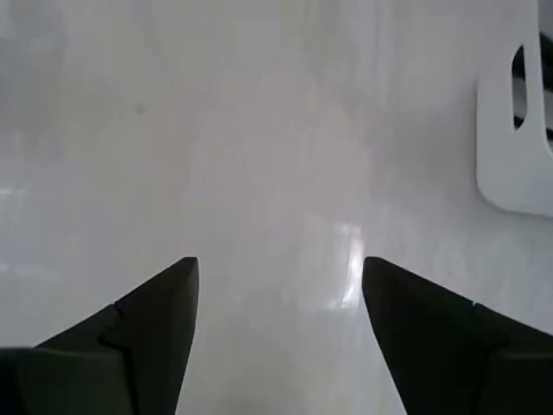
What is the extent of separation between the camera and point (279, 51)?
1.068 ft

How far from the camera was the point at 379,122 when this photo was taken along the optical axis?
0.310m

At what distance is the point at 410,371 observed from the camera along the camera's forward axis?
0.085 meters

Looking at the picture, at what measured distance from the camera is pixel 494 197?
0.916 feet

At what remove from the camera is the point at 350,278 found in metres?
0.275

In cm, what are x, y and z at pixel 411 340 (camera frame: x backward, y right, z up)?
(-8.4, 2.9, -2.9)

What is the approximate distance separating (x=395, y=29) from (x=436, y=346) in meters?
0.325

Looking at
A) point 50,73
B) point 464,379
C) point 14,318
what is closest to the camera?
point 464,379

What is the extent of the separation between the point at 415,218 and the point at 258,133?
0.136 m

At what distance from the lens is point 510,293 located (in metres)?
0.274

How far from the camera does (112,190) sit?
0.938ft

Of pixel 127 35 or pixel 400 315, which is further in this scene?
pixel 127 35

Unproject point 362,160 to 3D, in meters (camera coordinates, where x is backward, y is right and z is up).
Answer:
(-0.300, 0.066, 0.036)

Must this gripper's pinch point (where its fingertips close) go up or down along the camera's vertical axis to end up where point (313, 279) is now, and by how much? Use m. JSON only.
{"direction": "down", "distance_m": 0.032}

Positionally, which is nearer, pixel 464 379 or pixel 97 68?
pixel 464 379

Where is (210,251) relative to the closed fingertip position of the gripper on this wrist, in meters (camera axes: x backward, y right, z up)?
(-0.167, -0.051, -0.014)

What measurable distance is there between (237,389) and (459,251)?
18.3cm

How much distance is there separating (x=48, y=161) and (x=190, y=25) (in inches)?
6.67

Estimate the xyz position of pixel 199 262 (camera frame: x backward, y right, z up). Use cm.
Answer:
(-27.3, -5.7, -4.0)

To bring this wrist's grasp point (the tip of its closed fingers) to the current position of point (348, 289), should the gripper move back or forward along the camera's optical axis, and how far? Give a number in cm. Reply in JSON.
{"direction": "forward", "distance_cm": 16.3}

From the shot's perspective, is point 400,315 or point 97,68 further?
point 97,68

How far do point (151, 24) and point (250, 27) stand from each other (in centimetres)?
8.9

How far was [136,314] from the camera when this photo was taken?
0.224 ft

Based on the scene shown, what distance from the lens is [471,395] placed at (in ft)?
0.216

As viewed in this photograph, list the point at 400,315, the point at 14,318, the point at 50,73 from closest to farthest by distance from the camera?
the point at 400,315 < the point at 14,318 < the point at 50,73

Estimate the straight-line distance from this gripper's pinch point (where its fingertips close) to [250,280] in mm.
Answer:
167

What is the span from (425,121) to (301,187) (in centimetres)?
11.5
